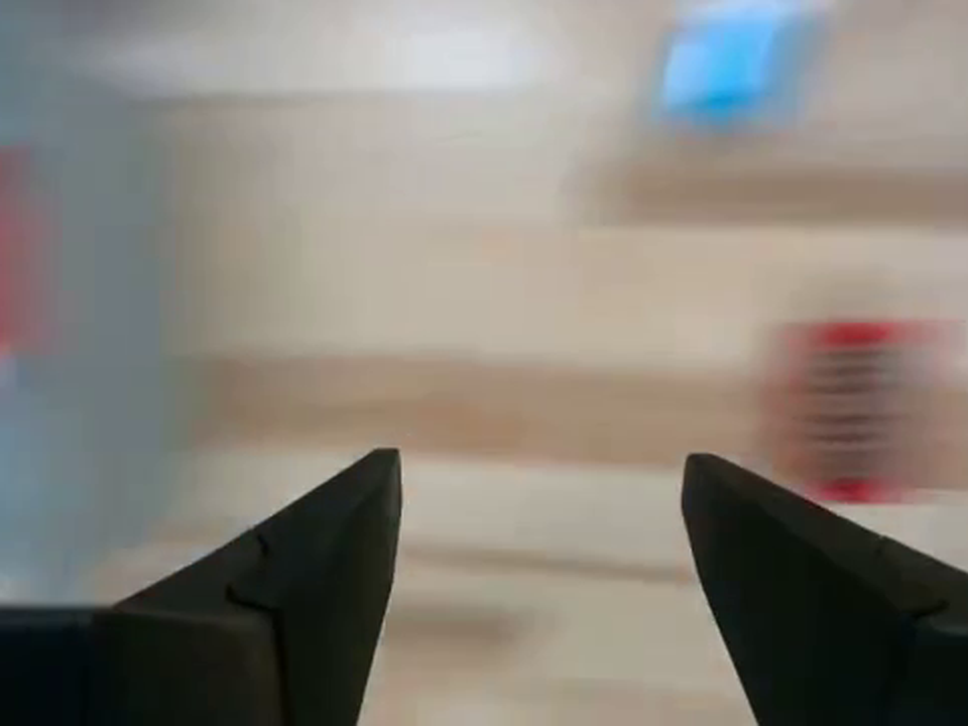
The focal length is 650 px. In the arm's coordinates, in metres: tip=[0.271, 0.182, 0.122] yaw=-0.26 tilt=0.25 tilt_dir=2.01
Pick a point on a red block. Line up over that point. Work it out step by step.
Red block: at (856, 404)
Going straight down, the gripper lands at: (572, 357)
Error right in the picture ≈ 0.100 m
Error up in the picture ≈ -0.015 m
Picture right, in the arm's axes = (cos(yaw), sin(yaw)) = (cos(-0.26), sin(-0.26)) = (0.966, -0.257)
Picture up, in the arm's axes = (-sin(yaw), cos(yaw)) = (0.257, 0.966)
Move = error right × picture right + error up × picture up = 0.100 × (0.966, -0.257) + (-0.015) × (0.257, 0.966) = (0.093, -0.040) m
New position = tip + move = (0.271, 0.182) + (0.093, -0.040) = (0.364, 0.142) m
Length of the move = √(0.093² + (-0.040)²) = 0.101 m
Already lined up (within 0.02 m)? 0.101 ≥ 0.02, so no
